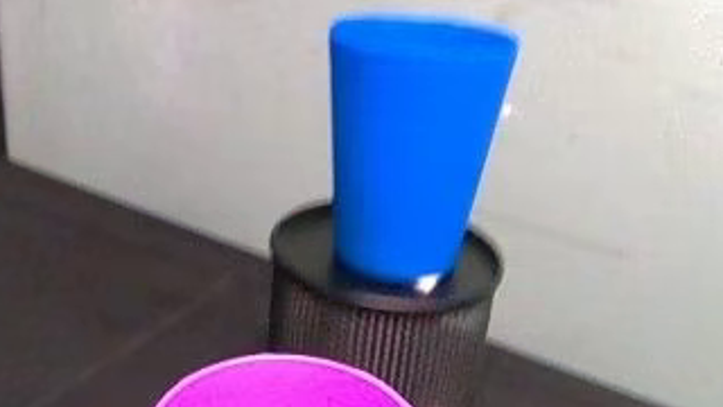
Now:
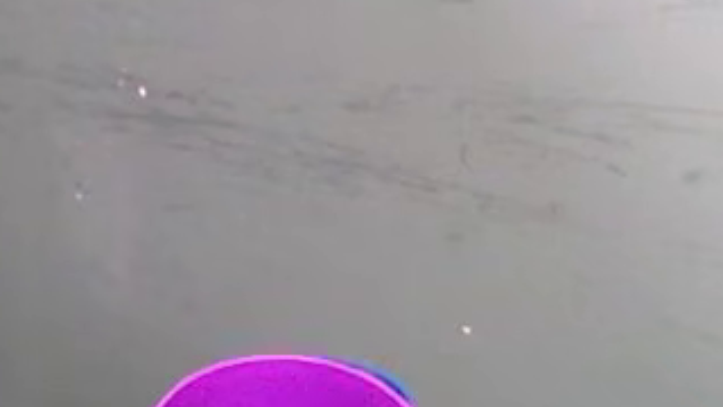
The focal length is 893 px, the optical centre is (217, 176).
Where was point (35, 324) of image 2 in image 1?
[80, 120]
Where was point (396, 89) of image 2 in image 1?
out of view
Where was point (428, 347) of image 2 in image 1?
hidden
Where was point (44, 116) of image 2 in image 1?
out of view
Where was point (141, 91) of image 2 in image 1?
out of view
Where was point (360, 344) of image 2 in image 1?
hidden
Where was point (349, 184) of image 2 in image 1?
out of view
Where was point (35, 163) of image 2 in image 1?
out of view
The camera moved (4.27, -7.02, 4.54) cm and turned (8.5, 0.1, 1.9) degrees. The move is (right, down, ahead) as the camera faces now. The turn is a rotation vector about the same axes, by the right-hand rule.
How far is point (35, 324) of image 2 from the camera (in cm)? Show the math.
Match in image 1: (80, 120)
Lens distortion: small
With the camera's turn undone = (80, 120) rotated by (-8.5, -0.1, -1.9) degrees = (79, 257)
Disparity in y = 257 - 324 = -67 px
Pixels from centre = 257 - 176 = 81 px
Depth = (focal length * move down - pixels from centre * move ahead) / disparity = (893 * (-7.02) - 81 * 4.54) / (-67) = (-6268.86 - 367.74) / (-67) = -6636.6 / (-67) = 99.1 cm
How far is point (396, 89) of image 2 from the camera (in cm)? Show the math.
Match in image 1: out of view, so can't triangulate
Estimated depth ≈ 65.6 cm
